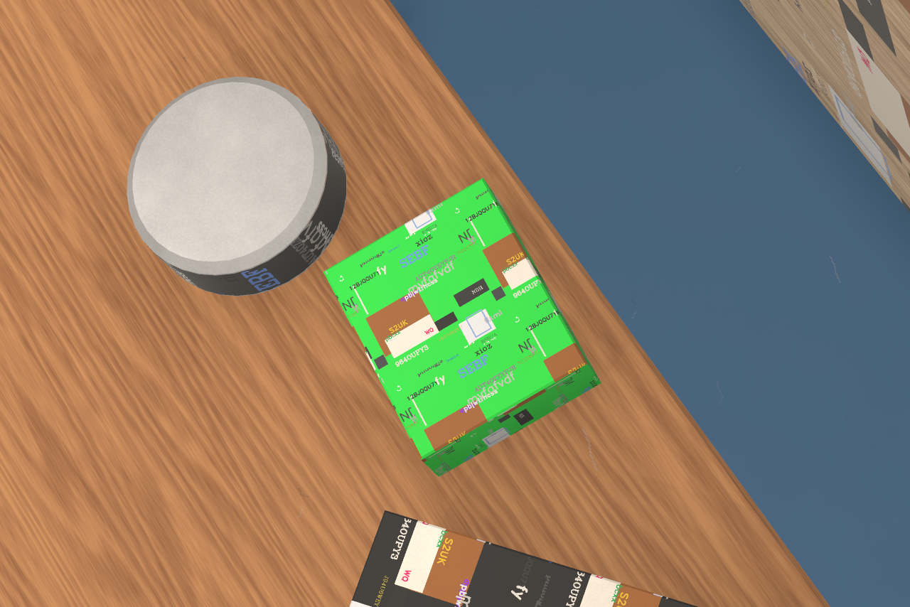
estimated width of the can: 0.084 m
estimated width of the box @ x=461, y=328: 0.074 m
